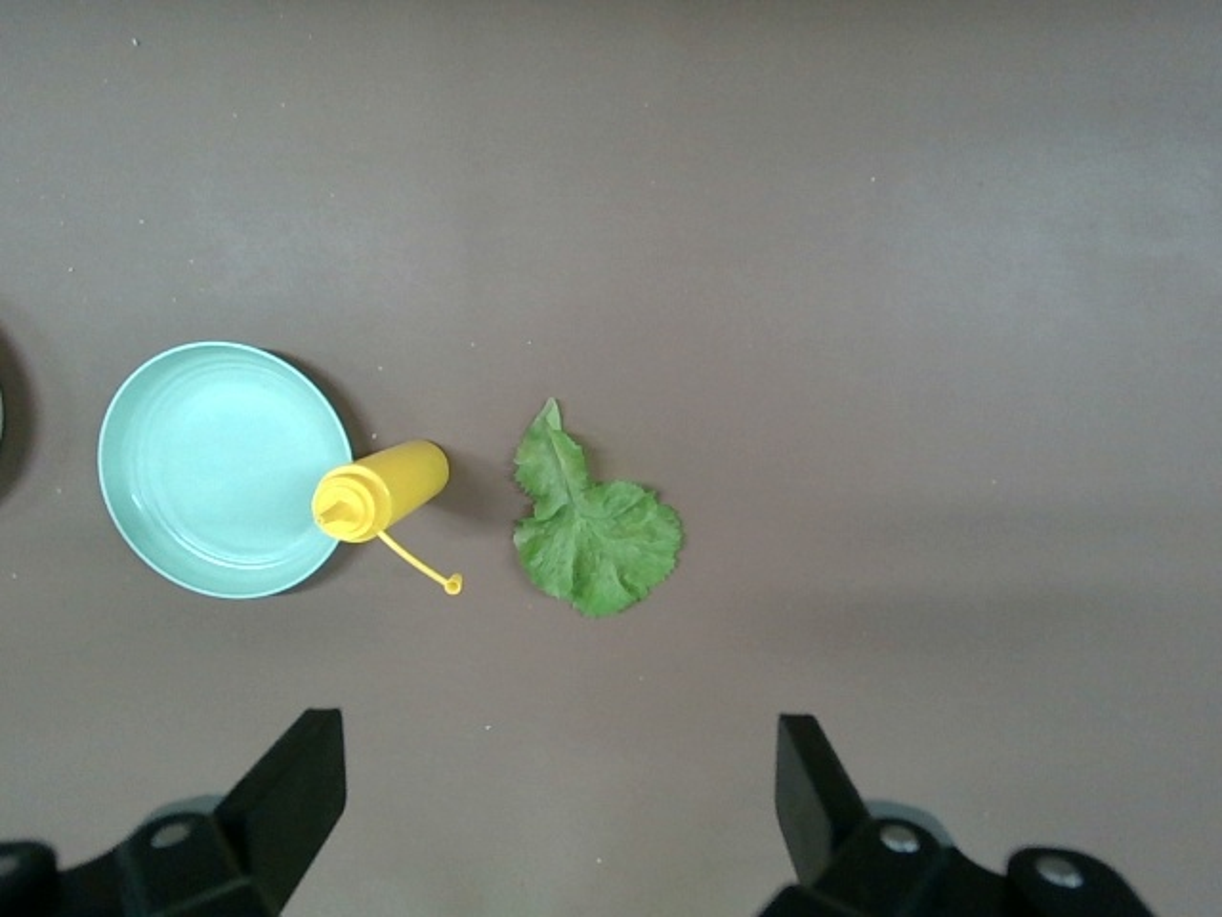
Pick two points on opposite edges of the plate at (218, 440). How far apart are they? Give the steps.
Real size ≈ 19.6 cm
Edge pixels: (200, 591), (242, 347)
Size in pixels = √((242 − 200)² + (591 − 347)²) = 248 px
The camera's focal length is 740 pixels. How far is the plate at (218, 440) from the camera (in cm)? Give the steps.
Distance = focal length × real size / size in pixels = 740 × 19.6 / 248 = 58.5 cm
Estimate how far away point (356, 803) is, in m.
0.63
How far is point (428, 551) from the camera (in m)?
0.59
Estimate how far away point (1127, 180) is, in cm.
52.5
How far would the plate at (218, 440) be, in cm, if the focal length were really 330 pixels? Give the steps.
Distance = focal length × real size / size in pixels = 330 × 19.6 / 248 = 26.1 cm
